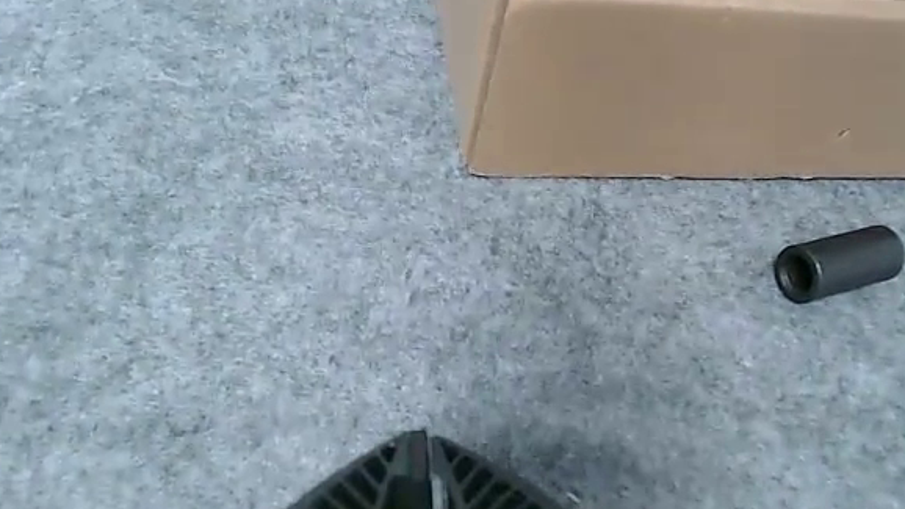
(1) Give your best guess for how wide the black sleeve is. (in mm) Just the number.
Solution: 17
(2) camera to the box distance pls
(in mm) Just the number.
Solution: 196
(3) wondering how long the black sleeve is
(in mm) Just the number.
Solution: 40
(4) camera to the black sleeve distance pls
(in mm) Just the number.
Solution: 211
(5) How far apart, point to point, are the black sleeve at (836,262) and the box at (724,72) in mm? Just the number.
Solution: 66
